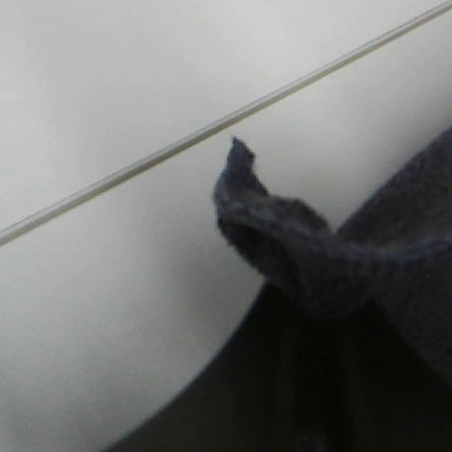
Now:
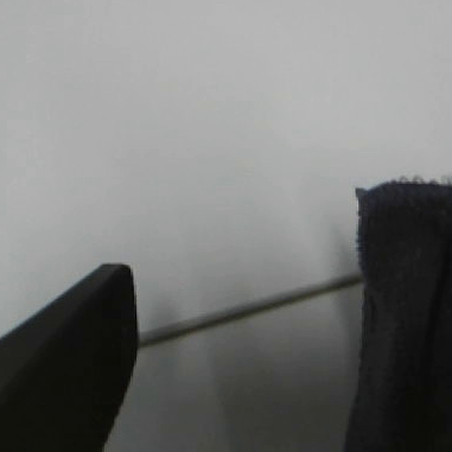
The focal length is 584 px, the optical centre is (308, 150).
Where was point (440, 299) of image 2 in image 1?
moved
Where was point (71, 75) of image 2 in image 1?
out of view
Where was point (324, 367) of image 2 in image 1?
[174, 229]
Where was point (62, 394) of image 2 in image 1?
on the gripper
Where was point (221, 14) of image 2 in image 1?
out of view
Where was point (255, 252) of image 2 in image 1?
[95, 144]
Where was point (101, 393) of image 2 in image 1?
on the gripper
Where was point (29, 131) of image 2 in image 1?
out of view
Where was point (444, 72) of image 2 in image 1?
out of view
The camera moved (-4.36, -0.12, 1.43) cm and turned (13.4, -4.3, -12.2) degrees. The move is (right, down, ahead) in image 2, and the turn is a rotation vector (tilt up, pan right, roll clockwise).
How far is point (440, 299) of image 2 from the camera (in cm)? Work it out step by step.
Same point in image 1: it moved, so can't triangulate
Depth by eye ≈ 10.7 cm
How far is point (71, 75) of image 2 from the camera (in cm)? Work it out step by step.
Same point in image 1: out of view, so can't triangulate
Depth by eye ≈ 22.2 cm
